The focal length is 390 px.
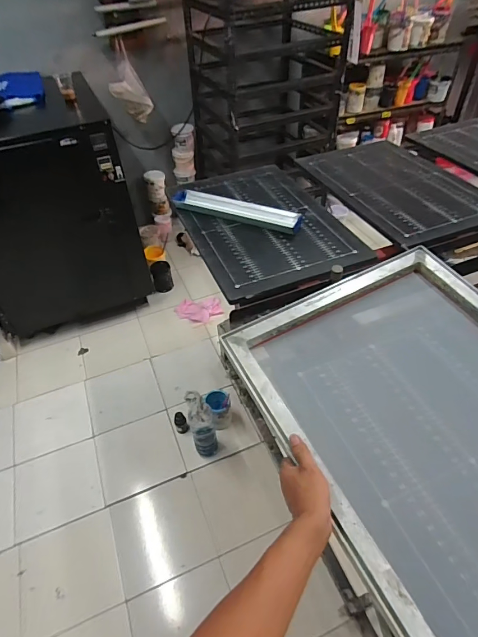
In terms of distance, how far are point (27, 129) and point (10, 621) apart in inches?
65.87

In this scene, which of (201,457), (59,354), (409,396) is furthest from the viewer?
(59,354)

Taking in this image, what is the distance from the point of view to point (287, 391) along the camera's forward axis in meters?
0.717

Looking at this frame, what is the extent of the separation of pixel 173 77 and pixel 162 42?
15.6cm

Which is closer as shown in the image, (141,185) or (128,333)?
(128,333)

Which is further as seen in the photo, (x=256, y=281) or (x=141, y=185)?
(x=141, y=185)

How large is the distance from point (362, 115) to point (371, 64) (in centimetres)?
27.0

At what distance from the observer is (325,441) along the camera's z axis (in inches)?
25.28

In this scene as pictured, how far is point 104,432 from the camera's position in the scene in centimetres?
155.3

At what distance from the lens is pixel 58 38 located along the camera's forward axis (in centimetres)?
169.9

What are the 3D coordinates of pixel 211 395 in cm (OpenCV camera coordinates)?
(-11.0, 30.3, 154.0)

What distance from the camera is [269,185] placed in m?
1.217

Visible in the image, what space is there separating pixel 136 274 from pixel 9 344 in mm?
648

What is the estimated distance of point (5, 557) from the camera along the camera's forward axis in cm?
124.7

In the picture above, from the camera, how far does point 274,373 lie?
752mm

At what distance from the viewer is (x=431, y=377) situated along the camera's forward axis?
0.692 metres

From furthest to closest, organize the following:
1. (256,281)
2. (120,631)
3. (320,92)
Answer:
(320,92) → (120,631) → (256,281)

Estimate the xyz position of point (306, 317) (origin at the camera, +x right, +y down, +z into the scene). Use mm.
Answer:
(125, -2, 728)

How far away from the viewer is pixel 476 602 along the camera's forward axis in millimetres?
469

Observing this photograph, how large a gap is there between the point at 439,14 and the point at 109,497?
9.278ft

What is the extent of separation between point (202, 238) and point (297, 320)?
0.434 meters

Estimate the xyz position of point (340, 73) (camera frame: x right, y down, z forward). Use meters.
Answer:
(0.473, -1.145, 1.815)

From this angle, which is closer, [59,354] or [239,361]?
[239,361]
